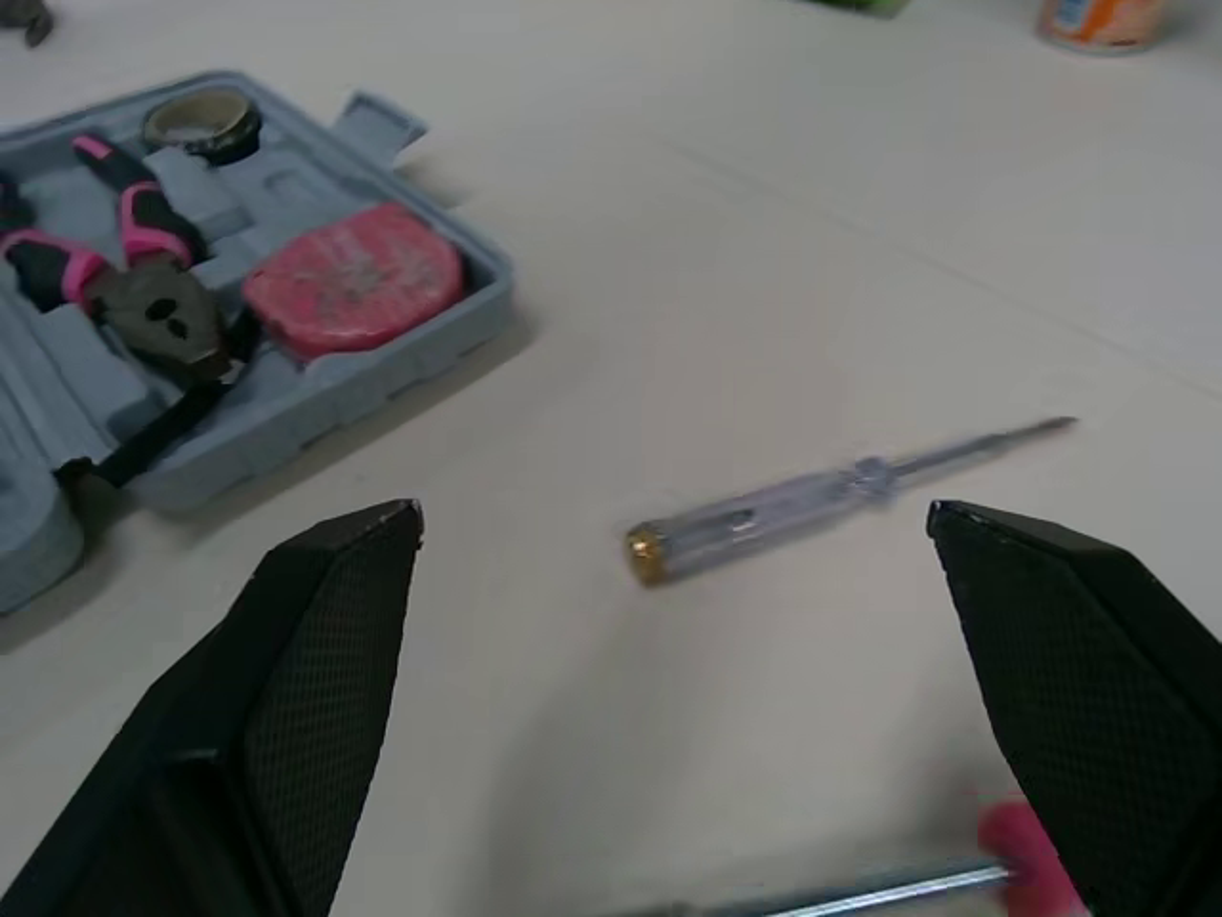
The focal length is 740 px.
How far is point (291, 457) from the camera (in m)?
0.189
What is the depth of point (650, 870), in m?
0.128
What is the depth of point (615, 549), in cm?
17.2
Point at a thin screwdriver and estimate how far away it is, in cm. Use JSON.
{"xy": [697, 539], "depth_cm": 17.3}
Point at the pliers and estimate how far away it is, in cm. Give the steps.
Location: (155, 304)
Edge pixels: (44, 310), (197, 229)
Span in pixels = √((197 − 44)² + (310 − 229)²) = 173 px
Physical span ≈ 5.0 cm
Depth = focal length × physical span / span in pixels = 740 × 5.0 / 173 = 21.4 cm
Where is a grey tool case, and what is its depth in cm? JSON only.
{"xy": [79, 392], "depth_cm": 19.1}
